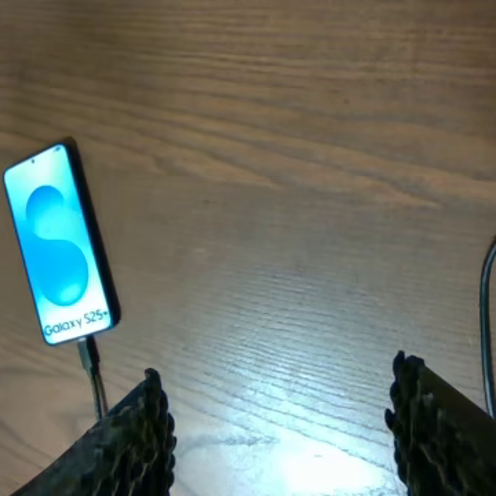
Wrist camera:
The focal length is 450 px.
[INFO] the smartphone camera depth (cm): 37
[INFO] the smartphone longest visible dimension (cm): 15
